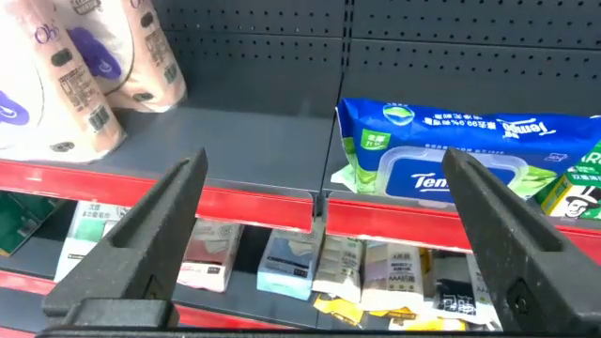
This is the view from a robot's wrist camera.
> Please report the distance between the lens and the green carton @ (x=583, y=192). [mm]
276 millimeters.
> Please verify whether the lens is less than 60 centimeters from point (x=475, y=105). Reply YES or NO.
YES
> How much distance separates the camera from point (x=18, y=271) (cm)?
Roughly 70.9 centimeters from the viewpoint.
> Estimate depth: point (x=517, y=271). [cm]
Approximately 8.2 centimeters.
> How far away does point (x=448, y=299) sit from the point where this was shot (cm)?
That's 57.2 centimeters.
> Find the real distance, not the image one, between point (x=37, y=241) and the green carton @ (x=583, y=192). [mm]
Looks like 1052 millimeters.
